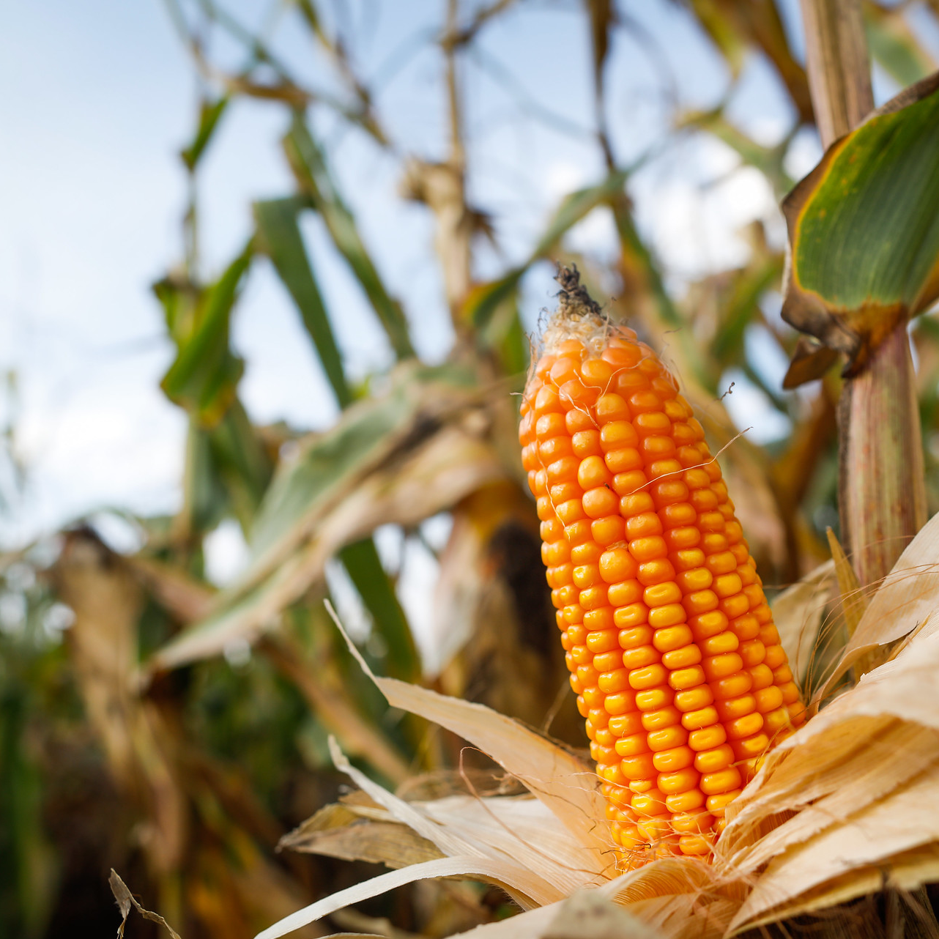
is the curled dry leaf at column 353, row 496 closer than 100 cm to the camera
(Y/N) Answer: Y
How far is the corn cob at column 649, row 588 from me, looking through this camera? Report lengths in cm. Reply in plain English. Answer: The z-distance from the camera to the corn cob at column 649, row 588 is 26.7 cm.
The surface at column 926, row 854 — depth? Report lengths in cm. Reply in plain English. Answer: Relative to the camera, the surface at column 926, row 854 sits at a depth of 21.2 cm.
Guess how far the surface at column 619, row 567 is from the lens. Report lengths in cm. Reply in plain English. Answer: The camera sees the surface at column 619, row 567 at a depth of 26.7 cm.
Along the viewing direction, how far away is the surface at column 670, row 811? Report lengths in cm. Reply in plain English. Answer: Measured from the camera, the surface at column 670, row 811 is 27.7 cm away.
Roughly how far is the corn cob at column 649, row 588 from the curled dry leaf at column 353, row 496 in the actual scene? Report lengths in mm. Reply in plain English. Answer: The 3D distance between the corn cob at column 649, row 588 and the curled dry leaf at column 353, row 496 comes to 312 mm.
